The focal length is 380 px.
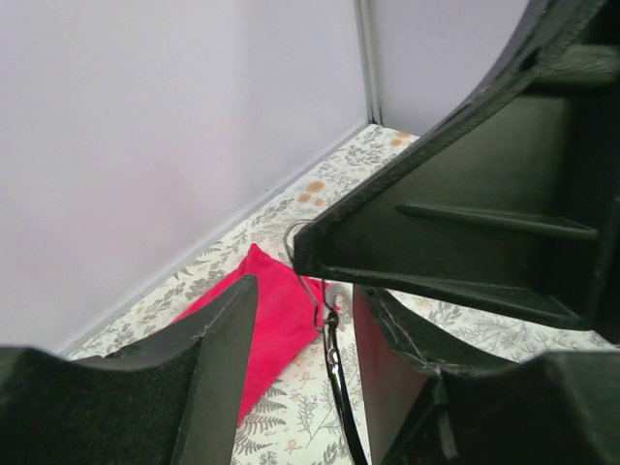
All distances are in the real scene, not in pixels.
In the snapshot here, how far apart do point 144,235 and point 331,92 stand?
0.511 meters

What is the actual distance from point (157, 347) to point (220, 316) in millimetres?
22

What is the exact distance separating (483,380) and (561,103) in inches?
3.25

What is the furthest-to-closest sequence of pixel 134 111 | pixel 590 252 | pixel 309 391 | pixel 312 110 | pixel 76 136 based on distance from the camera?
pixel 312 110 > pixel 134 111 > pixel 76 136 > pixel 309 391 > pixel 590 252

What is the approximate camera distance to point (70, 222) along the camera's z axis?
58.9cm

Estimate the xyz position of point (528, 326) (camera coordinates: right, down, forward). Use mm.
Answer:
(288, 119, 498)

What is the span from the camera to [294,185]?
837mm

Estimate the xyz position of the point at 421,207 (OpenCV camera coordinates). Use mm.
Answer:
(30, -8, 103)

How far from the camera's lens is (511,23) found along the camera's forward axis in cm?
63.1

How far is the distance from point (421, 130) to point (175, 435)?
93.8 centimetres

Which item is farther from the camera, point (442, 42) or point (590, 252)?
point (442, 42)

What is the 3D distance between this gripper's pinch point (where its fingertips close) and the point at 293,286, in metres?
0.467

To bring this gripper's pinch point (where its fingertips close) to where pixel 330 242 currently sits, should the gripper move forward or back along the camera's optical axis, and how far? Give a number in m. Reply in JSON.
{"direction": "back", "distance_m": 0.039}

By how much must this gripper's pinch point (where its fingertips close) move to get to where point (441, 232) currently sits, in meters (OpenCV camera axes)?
(0.040, -0.020, -0.045)

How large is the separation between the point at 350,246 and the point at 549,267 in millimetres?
55

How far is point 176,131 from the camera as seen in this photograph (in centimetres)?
64.7

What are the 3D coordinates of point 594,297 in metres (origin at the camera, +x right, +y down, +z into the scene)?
(0.068, 0.014, 0.089)

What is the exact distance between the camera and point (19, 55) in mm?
469

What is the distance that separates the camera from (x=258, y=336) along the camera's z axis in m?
0.561

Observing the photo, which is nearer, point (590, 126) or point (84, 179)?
point (590, 126)

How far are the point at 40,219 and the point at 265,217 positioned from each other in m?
0.383

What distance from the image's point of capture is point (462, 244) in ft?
0.343

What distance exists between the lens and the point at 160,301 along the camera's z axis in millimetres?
681

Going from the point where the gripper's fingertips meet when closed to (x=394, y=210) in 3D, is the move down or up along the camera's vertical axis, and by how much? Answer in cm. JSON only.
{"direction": "up", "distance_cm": 2.6}

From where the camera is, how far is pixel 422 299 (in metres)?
0.563

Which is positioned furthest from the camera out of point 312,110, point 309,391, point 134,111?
point 312,110

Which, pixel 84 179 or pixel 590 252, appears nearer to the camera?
pixel 590 252
